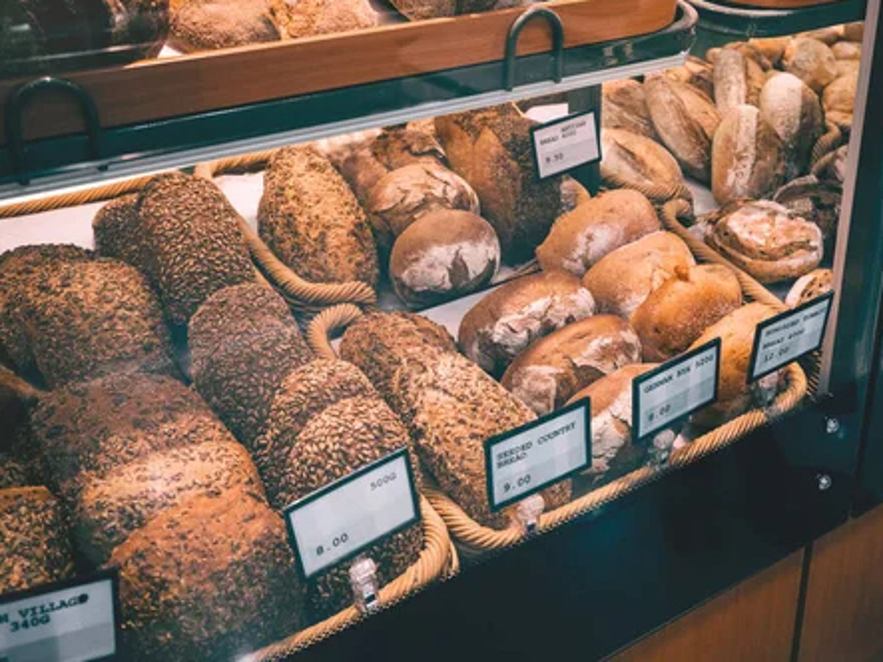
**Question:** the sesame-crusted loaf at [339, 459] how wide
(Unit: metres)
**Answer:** The sesame-crusted loaf at [339, 459] has a width of 0.10 metres.

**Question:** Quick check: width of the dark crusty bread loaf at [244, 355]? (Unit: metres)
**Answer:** The span of the dark crusty bread loaf at [244, 355] from edge to edge is 0.10 metres.

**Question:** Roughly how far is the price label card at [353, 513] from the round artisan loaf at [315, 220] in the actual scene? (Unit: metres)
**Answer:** The estimated distance from the round artisan loaf at [315, 220] to the price label card at [353, 513] is 0.33 metres.

